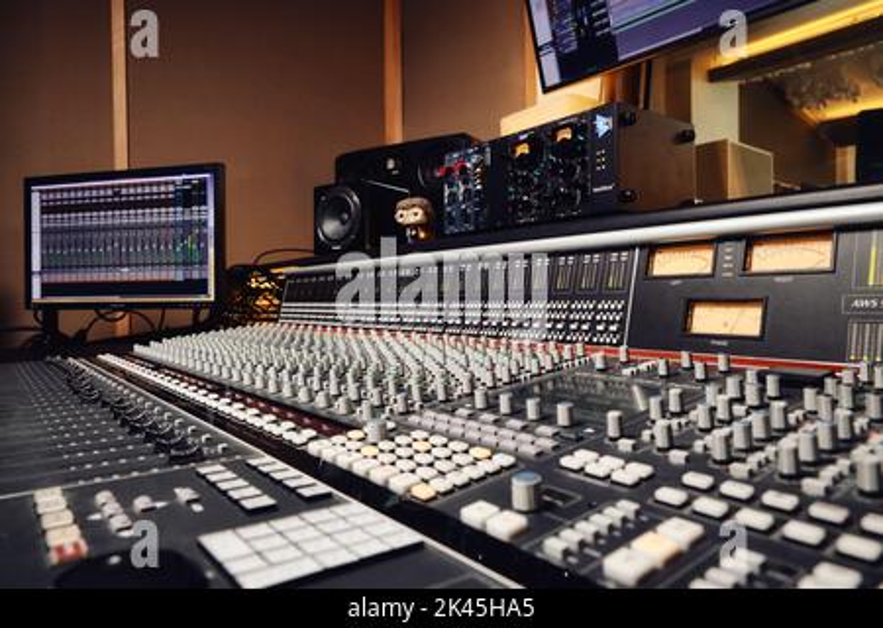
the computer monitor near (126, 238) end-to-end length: 0.4 m
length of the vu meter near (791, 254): 0.1 m
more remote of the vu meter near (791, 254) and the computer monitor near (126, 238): the computer monitor
